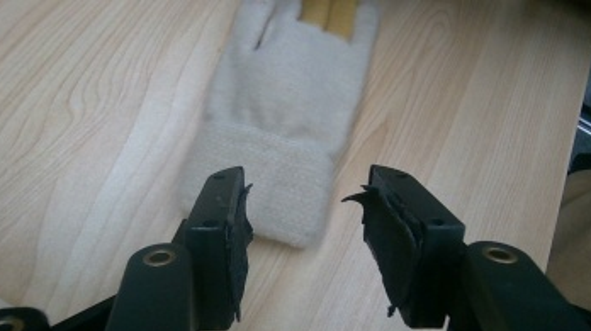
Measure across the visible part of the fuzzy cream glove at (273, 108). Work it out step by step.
Real size ≈ 8.8 cm
Edge pixels: (209, 90), (350, 130)
Apparent size = √((350 - 209)² + (130 - 90)²) = 147 px
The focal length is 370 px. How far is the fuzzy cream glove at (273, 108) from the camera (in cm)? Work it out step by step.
Distance = focal length · real size / apparent size = 370 · 8.8 / 147 = 22.1 cm
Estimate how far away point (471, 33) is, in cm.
27.3
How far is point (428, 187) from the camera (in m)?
0.220
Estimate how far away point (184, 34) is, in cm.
23.2
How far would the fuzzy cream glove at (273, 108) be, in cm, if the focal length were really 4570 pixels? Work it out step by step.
Distance = focal length · real size / apparent size = 4570 · 8.8 / 147 = 273.6 cm
